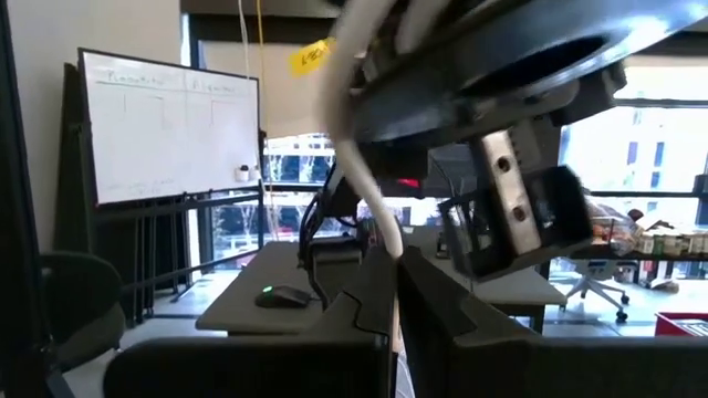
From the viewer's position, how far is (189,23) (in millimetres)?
2881

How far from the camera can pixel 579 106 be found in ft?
0.548

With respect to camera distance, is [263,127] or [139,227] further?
[263,127]

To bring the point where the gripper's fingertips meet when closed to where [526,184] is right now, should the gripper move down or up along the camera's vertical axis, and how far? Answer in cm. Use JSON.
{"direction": "up", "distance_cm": 2.5}

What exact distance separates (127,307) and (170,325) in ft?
0.997

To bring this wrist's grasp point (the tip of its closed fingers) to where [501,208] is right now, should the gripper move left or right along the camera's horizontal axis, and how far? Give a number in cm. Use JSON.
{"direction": "right", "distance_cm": 4.5}

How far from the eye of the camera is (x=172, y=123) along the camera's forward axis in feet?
7.710

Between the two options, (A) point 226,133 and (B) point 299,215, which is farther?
(B) point 299,215

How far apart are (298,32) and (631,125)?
10.318 feet

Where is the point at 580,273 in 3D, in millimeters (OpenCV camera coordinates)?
(1776, 599, 2870)

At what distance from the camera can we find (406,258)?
0.322ft

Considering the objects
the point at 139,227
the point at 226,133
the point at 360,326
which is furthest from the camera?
the point at 226,133

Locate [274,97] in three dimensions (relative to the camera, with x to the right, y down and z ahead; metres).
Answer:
(-0.725, -0.859, 2.997)

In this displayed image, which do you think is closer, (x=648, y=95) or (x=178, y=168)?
(x=178, y=168)

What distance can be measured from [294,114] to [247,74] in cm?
50.0

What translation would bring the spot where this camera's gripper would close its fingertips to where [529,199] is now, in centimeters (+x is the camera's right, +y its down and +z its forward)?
(5.8, -1.9, 3.6)

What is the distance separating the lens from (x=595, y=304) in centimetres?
290.9

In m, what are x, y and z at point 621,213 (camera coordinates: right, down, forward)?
(1.447, 0.078, 1.968)

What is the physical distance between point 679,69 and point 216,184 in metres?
4.183

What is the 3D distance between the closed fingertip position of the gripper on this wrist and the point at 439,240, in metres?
0.982

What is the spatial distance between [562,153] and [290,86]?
254.5 centimetres

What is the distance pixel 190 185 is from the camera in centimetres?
250.7

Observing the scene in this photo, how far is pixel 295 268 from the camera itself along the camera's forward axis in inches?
41.06

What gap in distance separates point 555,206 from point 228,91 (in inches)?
112.13

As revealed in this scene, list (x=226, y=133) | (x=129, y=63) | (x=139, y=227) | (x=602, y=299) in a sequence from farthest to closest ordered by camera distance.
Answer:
(x=602, y=299), (x=226, y=133), (x=139, y=227), (x=129, y=63)

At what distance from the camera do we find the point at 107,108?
2.049m

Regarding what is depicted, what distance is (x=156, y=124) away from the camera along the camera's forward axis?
2270 millimetres
